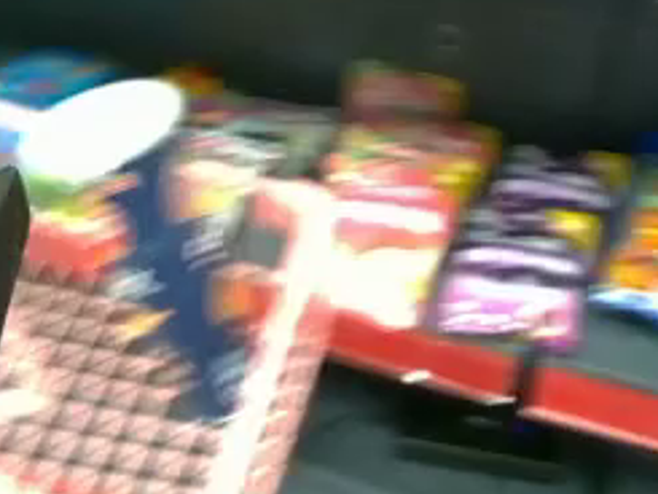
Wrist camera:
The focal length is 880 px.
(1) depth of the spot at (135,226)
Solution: 17.6 inches
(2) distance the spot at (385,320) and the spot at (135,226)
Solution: 12.7 inches
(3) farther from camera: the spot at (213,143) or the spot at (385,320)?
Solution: The spot at (213,143)
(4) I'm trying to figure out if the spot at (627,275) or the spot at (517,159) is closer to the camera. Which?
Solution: The spot at (627,275)
